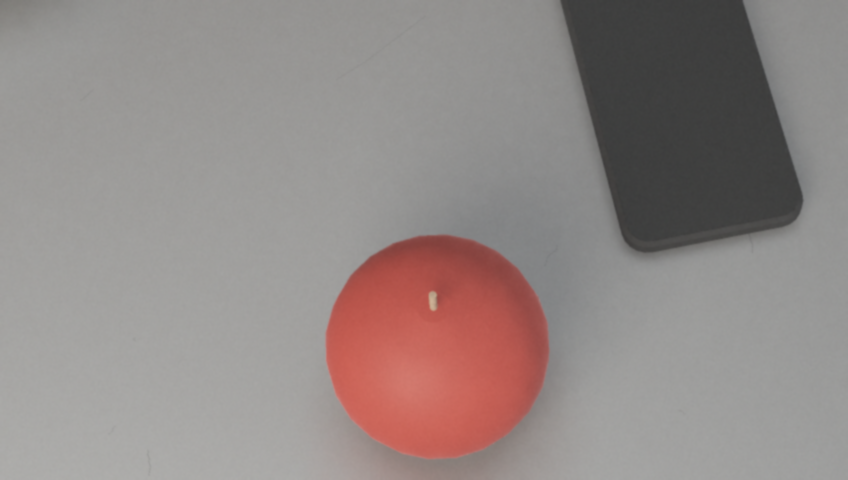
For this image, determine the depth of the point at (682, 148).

Around 729 mm.

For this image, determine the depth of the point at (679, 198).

Around 721 mm.

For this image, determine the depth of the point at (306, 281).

Around 722 mm.

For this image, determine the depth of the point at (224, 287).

Around 722 mm.

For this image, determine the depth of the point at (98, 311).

Around 720 mm.

